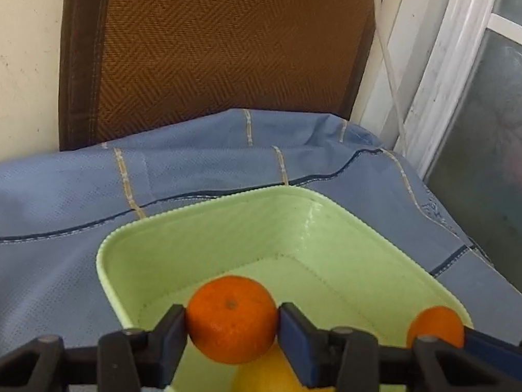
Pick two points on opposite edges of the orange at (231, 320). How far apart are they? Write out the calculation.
True size ≈ 3.4 cm
Opposite edges: (231, 275), (231, 363)
Size in the image = 363 - 275 = 88 px
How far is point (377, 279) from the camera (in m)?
0.250
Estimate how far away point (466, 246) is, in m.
0.370
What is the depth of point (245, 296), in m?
0.141
